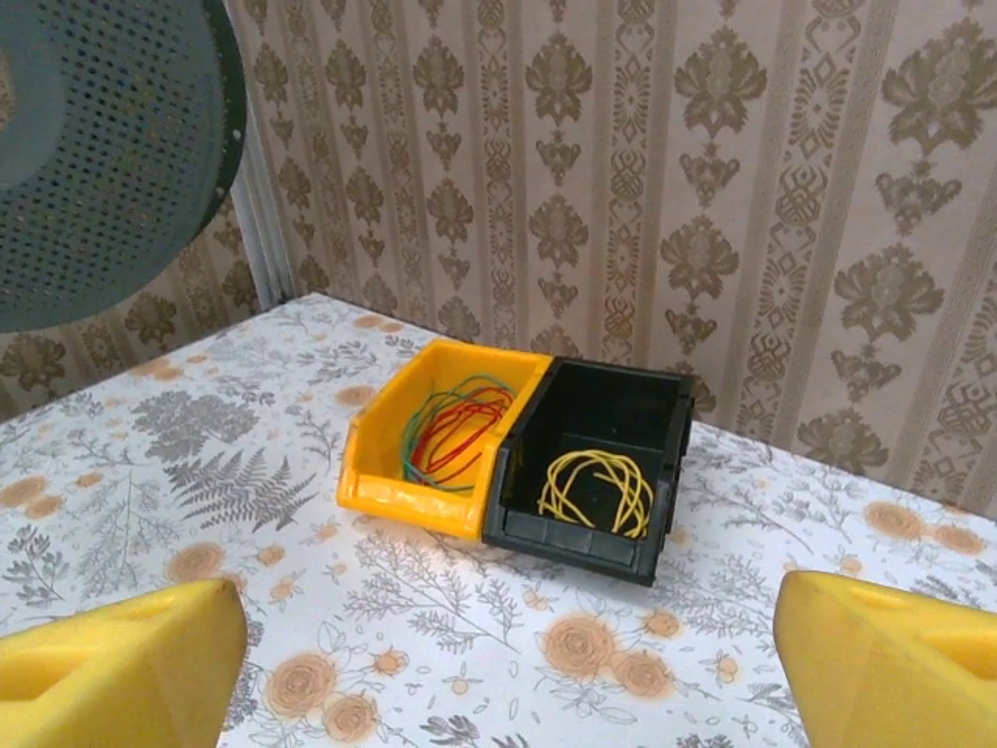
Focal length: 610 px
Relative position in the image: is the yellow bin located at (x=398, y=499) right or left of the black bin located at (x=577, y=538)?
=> left
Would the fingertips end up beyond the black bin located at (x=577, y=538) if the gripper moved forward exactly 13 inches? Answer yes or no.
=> yes
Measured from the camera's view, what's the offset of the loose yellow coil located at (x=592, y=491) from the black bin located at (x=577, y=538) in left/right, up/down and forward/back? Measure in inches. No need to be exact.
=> 1 inch to the right, then 1 inch up, then 3 inches forward
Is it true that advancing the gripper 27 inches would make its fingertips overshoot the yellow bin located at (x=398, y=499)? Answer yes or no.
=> yes
